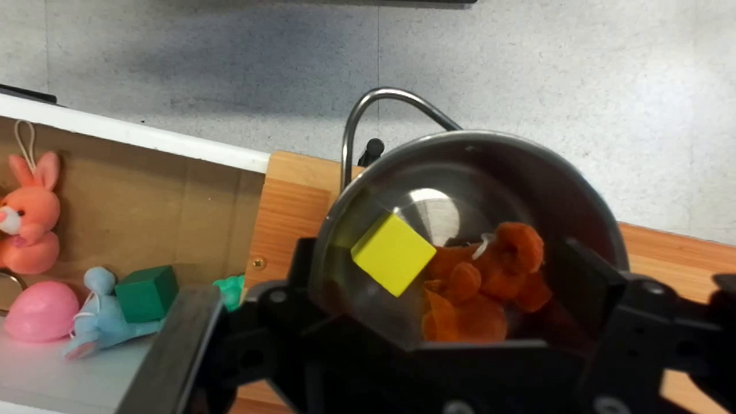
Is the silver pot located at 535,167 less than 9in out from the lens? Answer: yes
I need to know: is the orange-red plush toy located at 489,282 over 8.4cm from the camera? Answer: yes
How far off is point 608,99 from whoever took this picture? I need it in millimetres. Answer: 818mm
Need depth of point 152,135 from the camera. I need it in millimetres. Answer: 240mm
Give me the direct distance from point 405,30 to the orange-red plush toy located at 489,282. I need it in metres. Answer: 0.699m
